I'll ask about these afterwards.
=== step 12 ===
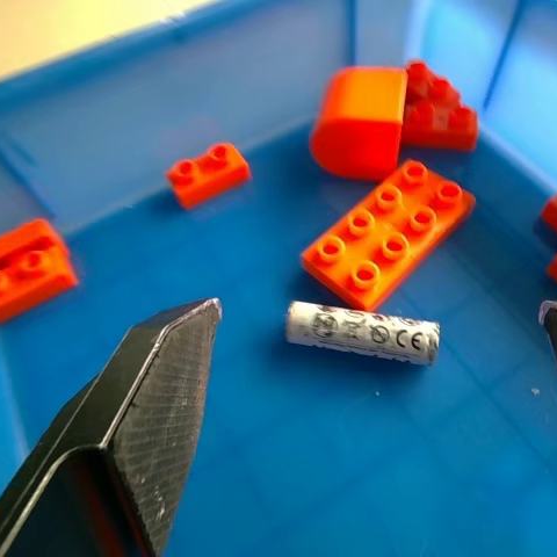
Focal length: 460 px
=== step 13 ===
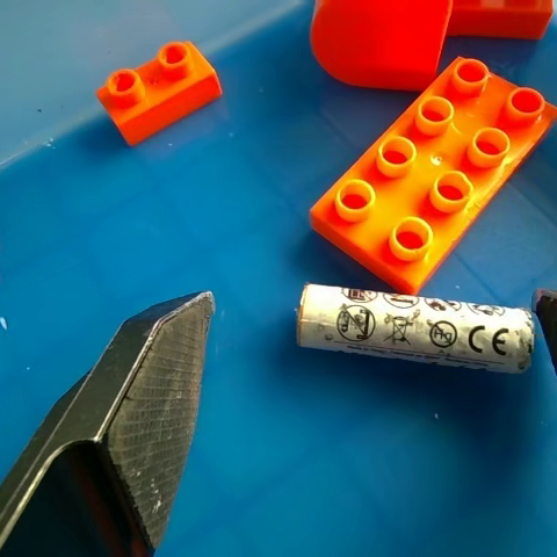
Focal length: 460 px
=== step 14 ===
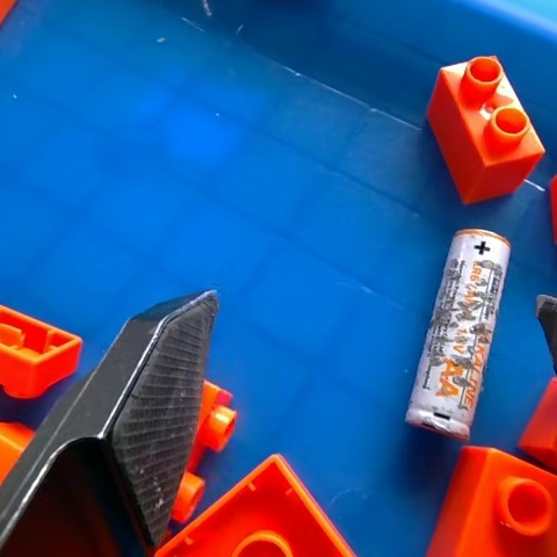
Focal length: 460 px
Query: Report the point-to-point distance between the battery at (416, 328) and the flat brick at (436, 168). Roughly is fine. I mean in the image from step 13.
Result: roughly 44 mm
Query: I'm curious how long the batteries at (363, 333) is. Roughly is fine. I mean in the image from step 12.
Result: roughly 50 mm
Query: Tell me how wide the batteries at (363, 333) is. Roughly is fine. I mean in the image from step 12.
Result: roughly 14 mm
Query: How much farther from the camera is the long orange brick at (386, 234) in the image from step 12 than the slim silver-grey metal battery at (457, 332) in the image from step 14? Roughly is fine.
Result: 63 mm
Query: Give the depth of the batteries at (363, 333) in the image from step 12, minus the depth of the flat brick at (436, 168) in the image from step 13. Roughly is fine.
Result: 38 mm
